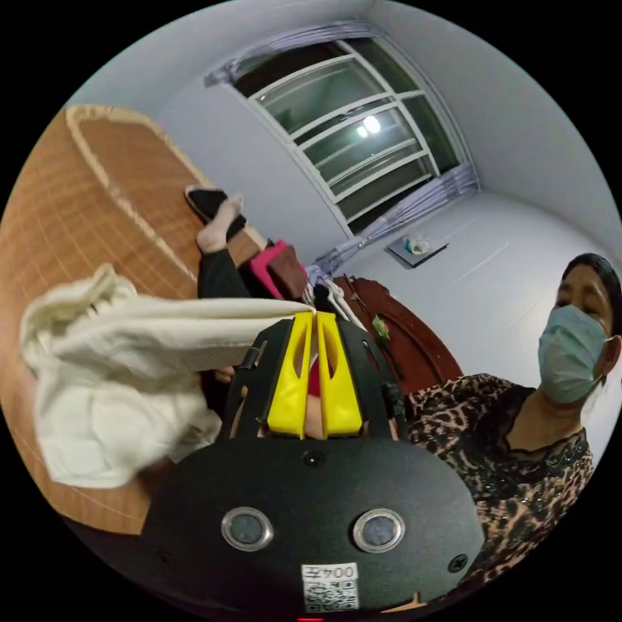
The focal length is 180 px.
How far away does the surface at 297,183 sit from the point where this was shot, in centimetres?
194.7 cm
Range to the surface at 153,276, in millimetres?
462 mm
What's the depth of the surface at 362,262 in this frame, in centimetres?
262.4 cm
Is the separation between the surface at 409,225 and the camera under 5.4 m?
yes
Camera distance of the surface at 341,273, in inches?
104.3 in
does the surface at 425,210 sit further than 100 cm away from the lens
yes
